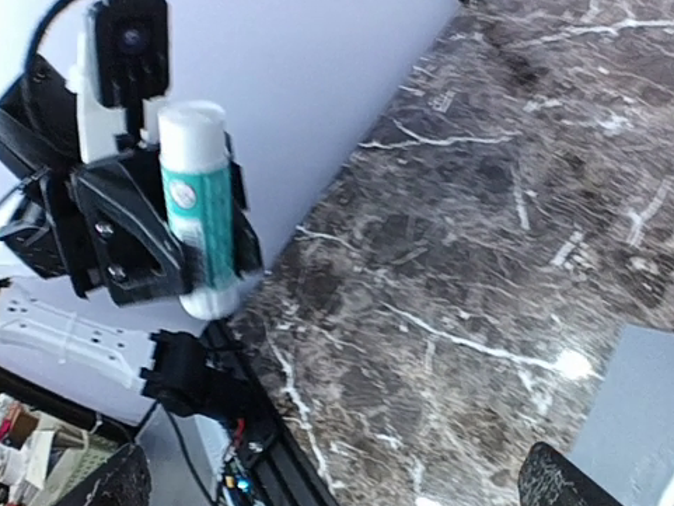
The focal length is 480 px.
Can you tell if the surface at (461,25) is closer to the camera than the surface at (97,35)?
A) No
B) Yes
A
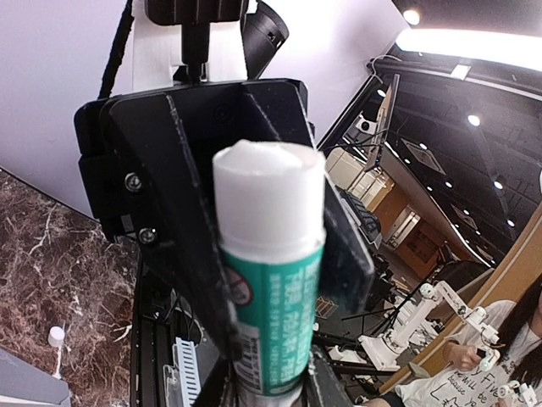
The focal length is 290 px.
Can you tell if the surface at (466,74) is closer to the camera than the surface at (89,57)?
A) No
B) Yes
B
